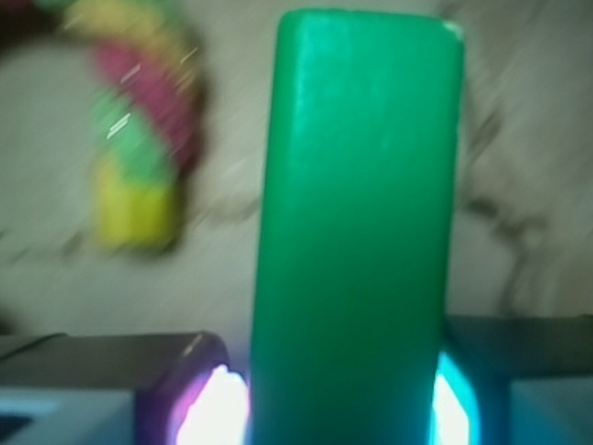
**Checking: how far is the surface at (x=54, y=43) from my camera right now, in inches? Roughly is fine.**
~3 in

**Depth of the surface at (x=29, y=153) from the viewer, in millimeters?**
~87 mm

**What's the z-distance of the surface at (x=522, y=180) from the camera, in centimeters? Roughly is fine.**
~8 cm

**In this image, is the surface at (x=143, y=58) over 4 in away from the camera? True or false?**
false

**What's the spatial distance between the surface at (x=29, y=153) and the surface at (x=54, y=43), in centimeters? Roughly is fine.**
~2 cm

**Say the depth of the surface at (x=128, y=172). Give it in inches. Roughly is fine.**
~3 in

